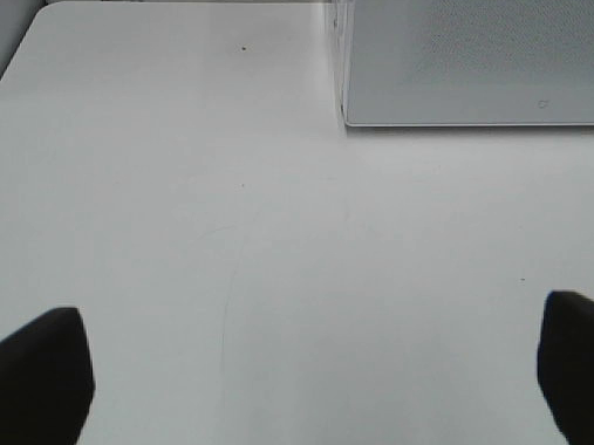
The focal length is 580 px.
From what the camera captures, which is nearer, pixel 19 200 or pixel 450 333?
pixel 450 333

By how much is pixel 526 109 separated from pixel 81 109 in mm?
418

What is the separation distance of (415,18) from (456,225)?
16.6cm

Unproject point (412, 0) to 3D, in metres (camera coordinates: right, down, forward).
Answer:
(0.088, -0.168, 0.434)

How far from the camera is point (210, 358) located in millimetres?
392

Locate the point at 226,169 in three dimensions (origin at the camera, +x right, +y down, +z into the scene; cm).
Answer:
(-6.2, -4.7, 51.1)

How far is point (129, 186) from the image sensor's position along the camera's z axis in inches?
19.61

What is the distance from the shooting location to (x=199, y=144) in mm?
533

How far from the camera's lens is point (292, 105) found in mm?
569

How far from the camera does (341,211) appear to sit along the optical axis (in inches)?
18.81

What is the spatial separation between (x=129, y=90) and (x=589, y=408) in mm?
556

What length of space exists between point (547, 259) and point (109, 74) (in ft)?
1.50

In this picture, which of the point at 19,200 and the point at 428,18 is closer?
the point at 428,18

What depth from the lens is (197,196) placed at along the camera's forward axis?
19.30 inches

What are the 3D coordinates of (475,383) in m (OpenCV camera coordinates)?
(0.117, 0.105, 0.378)

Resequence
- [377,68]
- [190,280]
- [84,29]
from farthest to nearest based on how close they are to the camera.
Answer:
[84,29]
[377,68]
[190,280]

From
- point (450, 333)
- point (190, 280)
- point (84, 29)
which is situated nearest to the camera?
point (450, 333)

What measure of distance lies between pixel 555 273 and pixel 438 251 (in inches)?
3.45

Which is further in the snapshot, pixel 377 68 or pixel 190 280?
pixel 377 68

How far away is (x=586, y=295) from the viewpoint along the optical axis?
16.55 inches

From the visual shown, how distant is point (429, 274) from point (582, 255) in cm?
12.2

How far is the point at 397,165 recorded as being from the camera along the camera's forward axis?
1.679ft

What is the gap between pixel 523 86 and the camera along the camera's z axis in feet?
1.63
